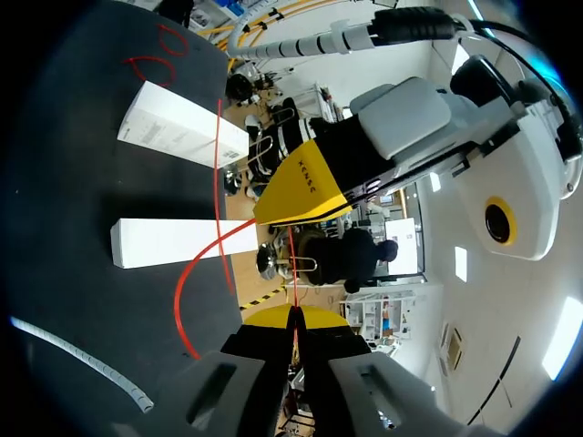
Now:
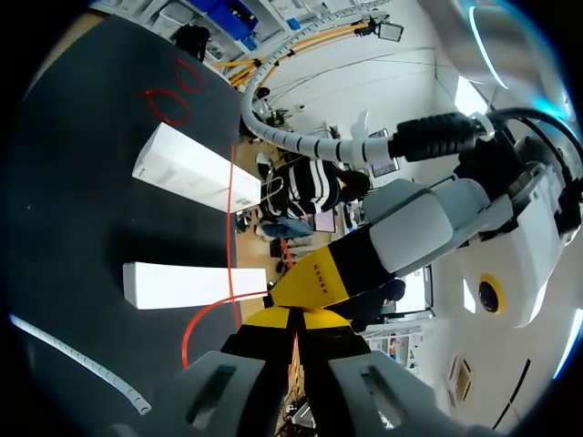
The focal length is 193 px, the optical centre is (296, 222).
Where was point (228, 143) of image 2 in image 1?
[214, 98]
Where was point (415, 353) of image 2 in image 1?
[408, 318]
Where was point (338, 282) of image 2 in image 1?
[327, 176]
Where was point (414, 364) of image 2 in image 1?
[407, 329]
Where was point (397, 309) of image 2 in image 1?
[390, 272]
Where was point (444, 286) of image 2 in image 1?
[435, 252]
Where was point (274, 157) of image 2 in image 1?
[263, 118]
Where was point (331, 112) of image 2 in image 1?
[321, 75]
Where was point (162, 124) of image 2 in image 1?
[146, 82]
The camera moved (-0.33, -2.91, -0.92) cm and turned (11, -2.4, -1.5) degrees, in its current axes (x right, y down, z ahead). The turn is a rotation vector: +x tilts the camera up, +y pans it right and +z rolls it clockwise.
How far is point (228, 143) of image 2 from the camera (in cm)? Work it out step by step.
Same point in image 1: (214, 98)
Lens distortion: too large to triangulate
Depth by eye ~ 52.4 cm
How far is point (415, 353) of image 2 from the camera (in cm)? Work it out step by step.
Same point in image 1: (408, 318)
Lens distortion: too large to triangulate
Depth by eye ~ 298.4 cm
